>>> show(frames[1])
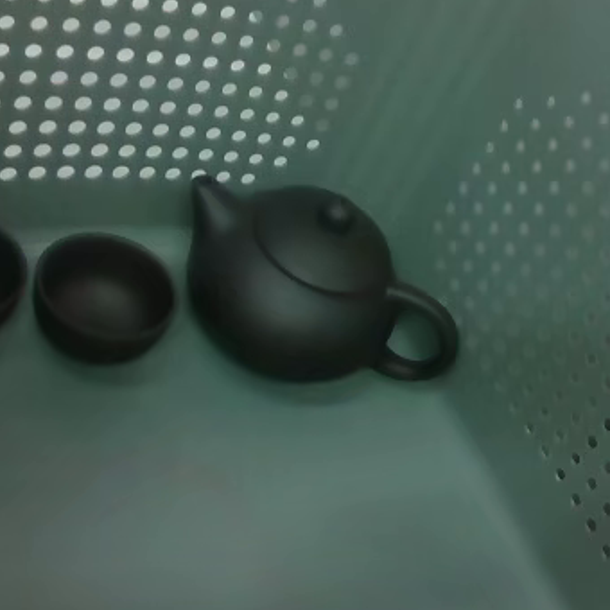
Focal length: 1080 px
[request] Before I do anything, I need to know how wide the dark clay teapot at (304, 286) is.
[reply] 3.2 inches.
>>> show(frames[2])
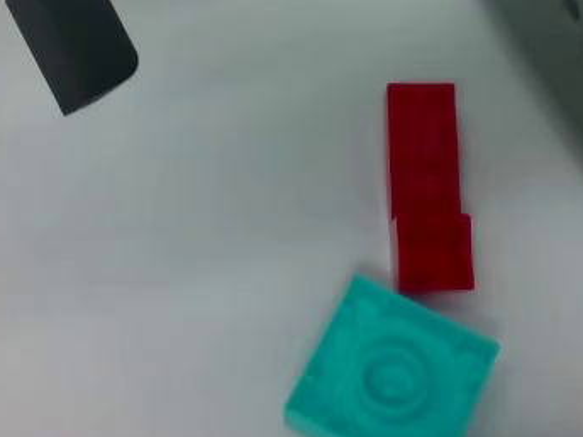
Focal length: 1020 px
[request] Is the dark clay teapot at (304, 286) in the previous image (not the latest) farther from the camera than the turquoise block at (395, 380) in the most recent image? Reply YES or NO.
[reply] YES.
